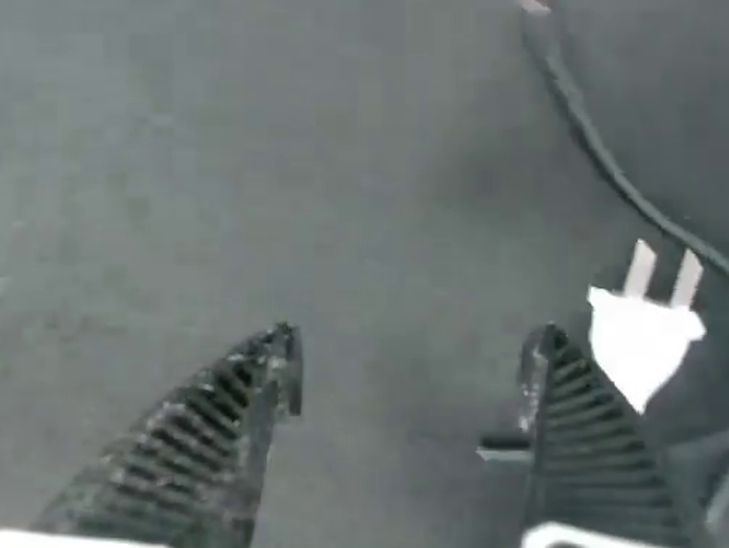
Measured from the camera, is pixel column 250, row 94 farther than the plug at column 642, row 331? no
What's the straight distance from pixel column 409, row 544 over to the plug at column 642, row 331? 9.3 cm
From the camera, how far is pixel column 493, row 290? 16.8 cm
closer to camera: pixel column 36, row 422 or pixel column 621, row 26? pixel column 621, row 26
For the log: distance between pixel column 250, row 94 and pixel column 36, row 422? 11.0 cm
Please report the distance between the lens and pixel column 409, row 544. 20.2 cm
